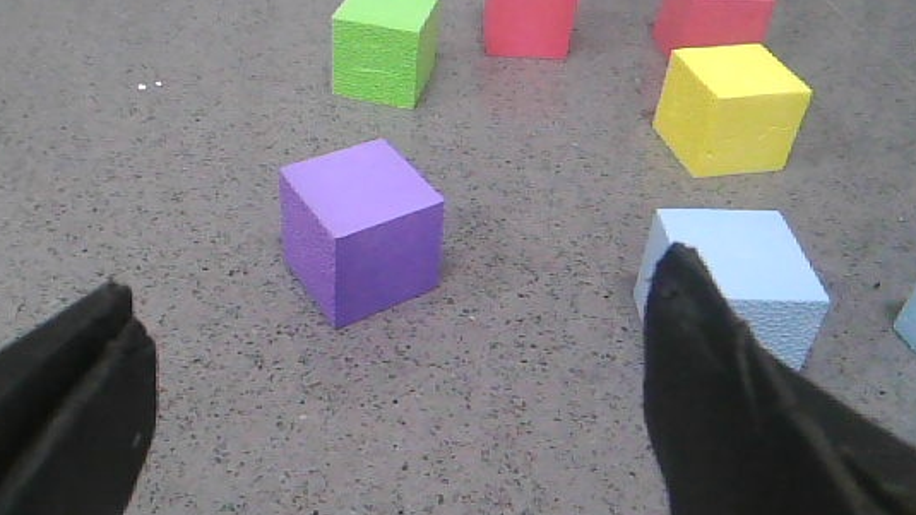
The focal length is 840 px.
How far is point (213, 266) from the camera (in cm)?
43.8
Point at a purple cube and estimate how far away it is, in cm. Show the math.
Position in the image: (360, 211)
Endpoints: (341, 149), (387, 307)
Size in pixels = √((387 - 341)² + (307 - 149)²) = 165 px
True size ≈ 8.2 cm
Distance from the camera = focal length · true size / size in pixels = 840 · 8.2 / 165 = 41.7 cm
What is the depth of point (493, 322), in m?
0.416
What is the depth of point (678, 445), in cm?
10.2
